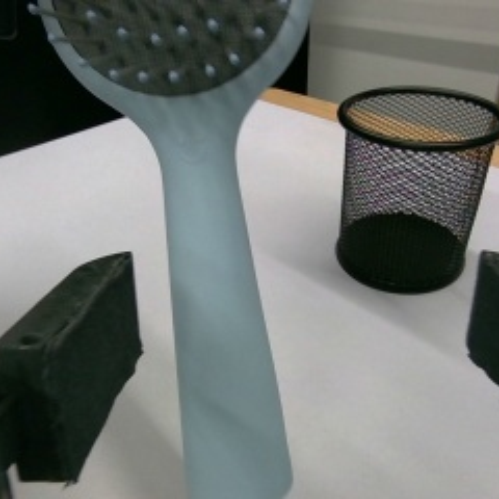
Input: Sorting objects by depth in ascending order, with depth measured from the camera, which comes first, the cup or the hairbrush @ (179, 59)? Answer in JSON.
Output: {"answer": "the hairbrush"}
Input: When rendering a z-buffer whose values increase with distance from the camera, which has the smaller value, the hairbrush or the cup? Answer in JSON.
Output: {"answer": "the hairbrush"}
Input: To get the cup sliding away from the hairbrush, which side of it do I hit, right or left, camera view? Answer in JSON.
Output: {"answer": "left"}
Input: From the camera's view, would pushing the hairbrush on its left side make it slide toward the cup? Answer in JSON.
Output: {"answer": "yes"}
Input: Reading the picture as a north-up map, is the cup further south than the hairbrush? Answer in JSON.
Output: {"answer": "yes"}
